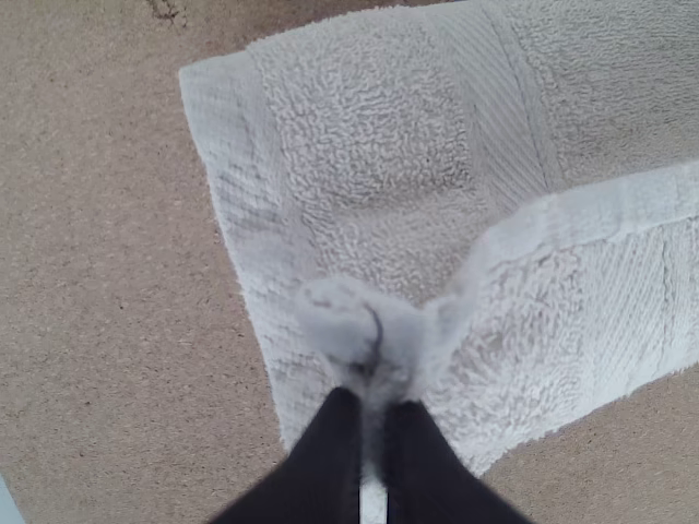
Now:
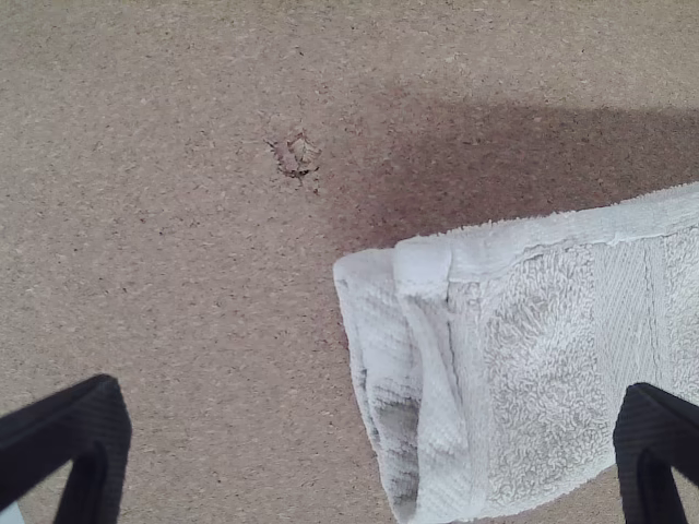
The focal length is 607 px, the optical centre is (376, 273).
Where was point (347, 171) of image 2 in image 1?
[210, 5]
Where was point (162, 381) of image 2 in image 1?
[68, 215]
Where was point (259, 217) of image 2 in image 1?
[139, 55]
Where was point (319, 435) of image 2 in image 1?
[206, 247]
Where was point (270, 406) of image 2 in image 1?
[158, 223]
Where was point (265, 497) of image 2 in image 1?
[164, 324]
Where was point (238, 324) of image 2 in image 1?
[126, 149]
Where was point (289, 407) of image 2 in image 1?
[176, 222]
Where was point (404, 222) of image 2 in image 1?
[263, 35]
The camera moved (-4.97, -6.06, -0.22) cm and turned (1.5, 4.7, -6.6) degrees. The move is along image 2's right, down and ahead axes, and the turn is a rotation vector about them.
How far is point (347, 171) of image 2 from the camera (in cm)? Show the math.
Same point in image 1: (210, 5)
Lens distortion: too large to triangulate
Depth by eye: about 17.2 cm
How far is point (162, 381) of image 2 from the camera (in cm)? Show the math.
Same point in image 1: (68, 215)
Lens distortion: too large to triangulate
Depth by eye: about 17.2 cm
